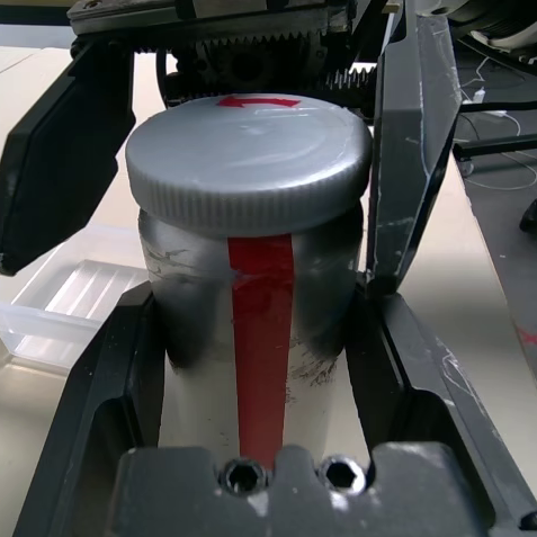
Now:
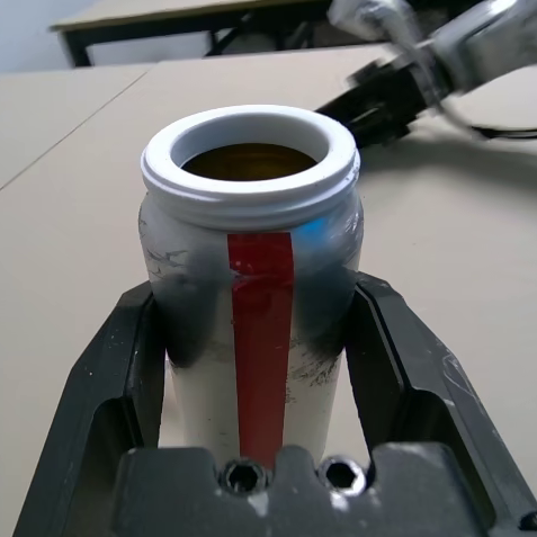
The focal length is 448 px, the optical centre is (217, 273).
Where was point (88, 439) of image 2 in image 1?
on the gripper
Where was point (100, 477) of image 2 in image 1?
on the gripper
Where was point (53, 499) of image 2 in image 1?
on the gripper
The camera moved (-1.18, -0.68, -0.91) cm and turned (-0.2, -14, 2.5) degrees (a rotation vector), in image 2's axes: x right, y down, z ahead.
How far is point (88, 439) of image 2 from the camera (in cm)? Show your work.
Same point in image 1: it moves with the camera, so can't triangulate
Estimated depth ≈ 7.4 cm
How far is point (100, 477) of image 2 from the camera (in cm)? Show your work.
Same point in image 1: it moves with the camera, so can't triangulate
Estimated depth ≈ 7.6 cm
